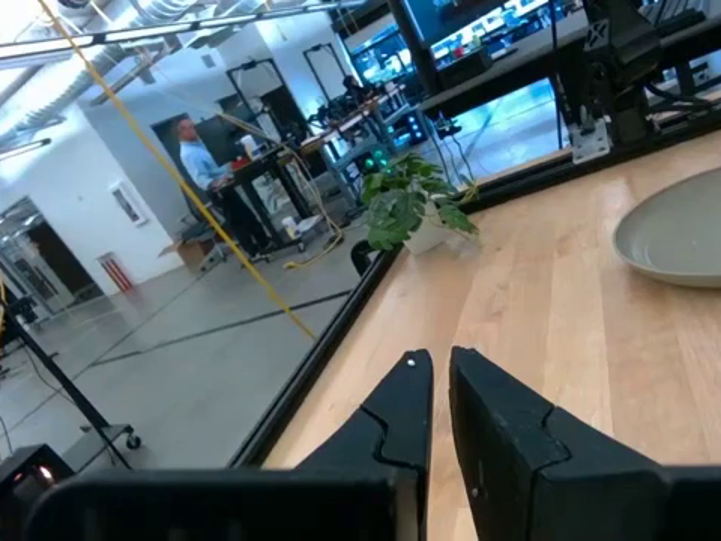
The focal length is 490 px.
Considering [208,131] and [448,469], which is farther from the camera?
[208,131]

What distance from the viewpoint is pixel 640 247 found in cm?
43.2

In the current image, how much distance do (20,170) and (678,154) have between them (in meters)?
5.98

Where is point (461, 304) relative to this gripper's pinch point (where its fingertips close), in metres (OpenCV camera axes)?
(0.095, 0.017, 0.422)

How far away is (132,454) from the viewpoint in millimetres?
2595

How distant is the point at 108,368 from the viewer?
13.662 feet

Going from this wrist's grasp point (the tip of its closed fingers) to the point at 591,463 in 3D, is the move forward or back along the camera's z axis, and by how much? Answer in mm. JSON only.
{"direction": "back", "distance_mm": 53}

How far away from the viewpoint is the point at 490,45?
124.1 cm

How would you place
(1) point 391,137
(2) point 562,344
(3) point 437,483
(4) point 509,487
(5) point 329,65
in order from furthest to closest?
(5) point 329,65, (1) point 391,137, (2) point 562,344, (3) point 437,483, (4) point 509,487

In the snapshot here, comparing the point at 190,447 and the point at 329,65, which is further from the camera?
the point at 329,65

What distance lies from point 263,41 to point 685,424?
5396mm

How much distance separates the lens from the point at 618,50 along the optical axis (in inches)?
22.63

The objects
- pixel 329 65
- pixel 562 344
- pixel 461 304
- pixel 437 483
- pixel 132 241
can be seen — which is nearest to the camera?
pixel 437 483

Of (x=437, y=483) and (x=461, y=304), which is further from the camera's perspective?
(x=461, y=304)

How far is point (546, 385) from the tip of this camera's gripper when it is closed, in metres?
0.28

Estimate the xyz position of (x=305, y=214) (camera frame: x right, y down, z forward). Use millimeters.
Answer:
(-529, -551, 4824)

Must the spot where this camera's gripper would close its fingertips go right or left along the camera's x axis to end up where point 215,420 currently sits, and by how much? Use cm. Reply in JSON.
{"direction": "left", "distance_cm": 74.6}

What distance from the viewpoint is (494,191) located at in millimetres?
751

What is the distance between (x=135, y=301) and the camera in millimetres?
5538

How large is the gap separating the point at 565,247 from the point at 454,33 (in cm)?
89.6

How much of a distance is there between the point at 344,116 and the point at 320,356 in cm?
428.5

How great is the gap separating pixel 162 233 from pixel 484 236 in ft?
18.02

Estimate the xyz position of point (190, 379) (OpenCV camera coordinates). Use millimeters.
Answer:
(-1079, 694, 3152)

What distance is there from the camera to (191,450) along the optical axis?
2350 millimetres

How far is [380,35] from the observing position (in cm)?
448.6

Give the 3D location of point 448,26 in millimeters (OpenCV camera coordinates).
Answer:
(222, -613, 1210)

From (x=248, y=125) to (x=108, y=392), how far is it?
2.60m
